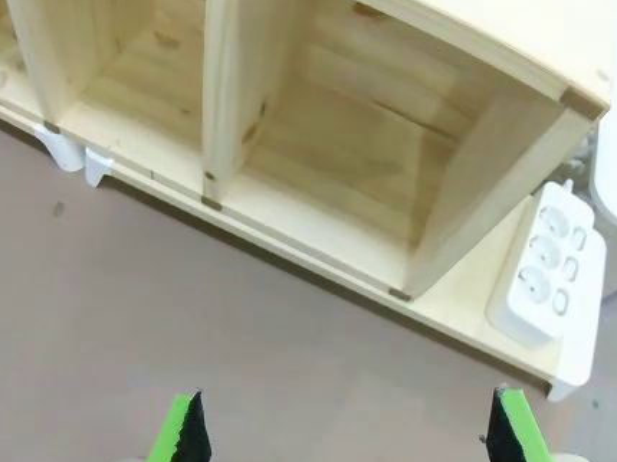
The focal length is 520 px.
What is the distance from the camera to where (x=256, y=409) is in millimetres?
451

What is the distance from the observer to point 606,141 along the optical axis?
724 mm

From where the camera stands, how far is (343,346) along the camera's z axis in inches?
19.40

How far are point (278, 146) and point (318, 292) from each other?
0.149 meters

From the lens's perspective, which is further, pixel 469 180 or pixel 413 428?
pixel 413 428

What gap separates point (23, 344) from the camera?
0.435m

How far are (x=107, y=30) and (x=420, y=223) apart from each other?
36.7cm

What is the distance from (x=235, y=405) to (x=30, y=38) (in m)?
0.366

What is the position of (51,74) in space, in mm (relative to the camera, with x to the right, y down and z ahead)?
(-235, -145, 422)

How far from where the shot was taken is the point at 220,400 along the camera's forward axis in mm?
449

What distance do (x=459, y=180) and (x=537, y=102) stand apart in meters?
0.151

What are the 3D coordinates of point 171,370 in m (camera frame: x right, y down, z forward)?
(-0.126, 0.126, 0.453)

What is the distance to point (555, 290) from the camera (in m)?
0.458

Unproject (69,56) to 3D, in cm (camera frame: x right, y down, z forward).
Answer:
(-22.5, -16.5, 43.8)

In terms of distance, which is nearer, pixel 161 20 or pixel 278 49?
pixel 278 49

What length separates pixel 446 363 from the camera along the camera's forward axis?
50.2cm

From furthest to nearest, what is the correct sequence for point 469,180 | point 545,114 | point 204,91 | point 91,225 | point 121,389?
point 91,225 > point 121,389 > point 469,180 > point 204,91 > point 545,114

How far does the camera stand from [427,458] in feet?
1.489

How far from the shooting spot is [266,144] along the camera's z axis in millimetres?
500

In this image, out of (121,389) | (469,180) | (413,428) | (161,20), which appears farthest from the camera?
(161,20)

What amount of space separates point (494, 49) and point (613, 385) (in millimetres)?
1680

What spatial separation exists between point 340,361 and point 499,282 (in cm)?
17.3

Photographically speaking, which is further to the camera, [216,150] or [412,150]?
[412,150]
